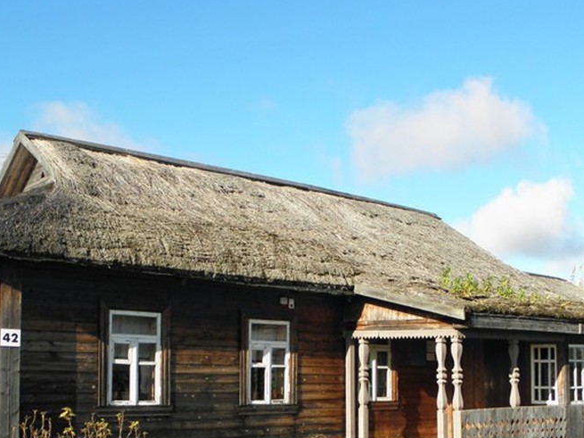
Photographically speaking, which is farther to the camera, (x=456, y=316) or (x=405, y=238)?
(x=405, y=238)

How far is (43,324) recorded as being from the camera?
12544 millimetres

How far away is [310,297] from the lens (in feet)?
52.6

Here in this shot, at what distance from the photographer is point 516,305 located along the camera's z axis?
54.0 ft

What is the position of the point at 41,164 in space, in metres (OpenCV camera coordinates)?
(-4.28, -0.93, 16.19)

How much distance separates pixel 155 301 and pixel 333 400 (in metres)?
4.12

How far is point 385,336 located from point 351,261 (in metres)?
1.70

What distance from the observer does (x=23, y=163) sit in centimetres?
1746

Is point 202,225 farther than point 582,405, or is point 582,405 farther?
point 582,405

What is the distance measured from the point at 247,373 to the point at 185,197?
3624 mm

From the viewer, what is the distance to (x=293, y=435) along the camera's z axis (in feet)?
51.2

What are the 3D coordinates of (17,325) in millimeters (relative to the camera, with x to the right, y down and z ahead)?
(-3511, 1356, 12076)

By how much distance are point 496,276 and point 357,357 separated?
629 centimetres

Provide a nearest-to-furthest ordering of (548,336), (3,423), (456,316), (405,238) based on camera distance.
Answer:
(3,423) → (456,316) → (548,336) → (405,238)

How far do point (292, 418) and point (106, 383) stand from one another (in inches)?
147

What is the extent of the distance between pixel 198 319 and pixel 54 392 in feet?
8.75

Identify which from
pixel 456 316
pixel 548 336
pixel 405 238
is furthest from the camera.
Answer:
pixel 405 238

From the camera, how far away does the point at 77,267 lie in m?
12.8

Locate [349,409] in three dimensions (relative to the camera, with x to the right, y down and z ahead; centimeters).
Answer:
(97, 326, 1632)

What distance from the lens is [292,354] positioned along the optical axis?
1568cm

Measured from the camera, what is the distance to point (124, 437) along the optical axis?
13159mm

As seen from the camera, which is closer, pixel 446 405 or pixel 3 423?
pixel 3 423

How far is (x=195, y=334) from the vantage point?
47.1 feet
